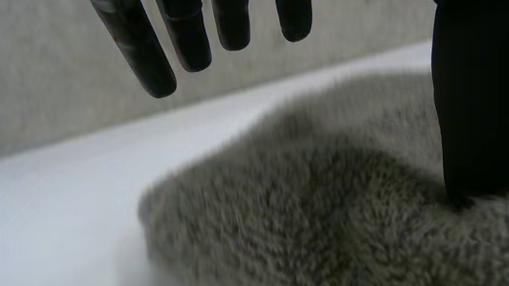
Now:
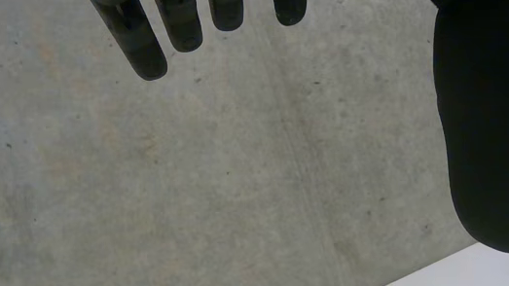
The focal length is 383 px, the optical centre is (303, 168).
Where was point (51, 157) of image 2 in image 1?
out of view
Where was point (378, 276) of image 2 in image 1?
[213, 85]
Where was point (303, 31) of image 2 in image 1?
out of view
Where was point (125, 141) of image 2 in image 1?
out of view
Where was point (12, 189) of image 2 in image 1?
out of view
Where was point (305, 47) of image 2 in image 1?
out of view
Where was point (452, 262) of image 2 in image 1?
[303, 78]
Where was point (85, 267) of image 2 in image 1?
out of view
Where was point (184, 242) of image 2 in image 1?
out of view
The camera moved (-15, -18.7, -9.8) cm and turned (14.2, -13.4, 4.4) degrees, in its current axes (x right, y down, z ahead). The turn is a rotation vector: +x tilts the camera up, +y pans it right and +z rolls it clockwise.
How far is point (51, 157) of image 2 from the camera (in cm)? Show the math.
In image 1: out of view, so can't triangulate
Depth by eye ≈ 60.9 cm
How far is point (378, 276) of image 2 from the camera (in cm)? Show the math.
In image 1: (213, 85)
Lens distortion: small
Corrected for the turn = (213, 85) rotated by (-14.2, 13.4, -4.4) degrees = (303, 186)
Shift in y = 186 − 276 = -90 px
Pixels from centre = 186 − 168 = 18 px
Depth = (focal length × move down − pixels from centre × move ahead) ÷ shift = (383 × (-18.7) − 18 × (-9.8)) ÷ (-90) = (-7162.1 − (-176.4)) ÷ (-90) = -6985.7 ÷ (-90) = 77.6 cm
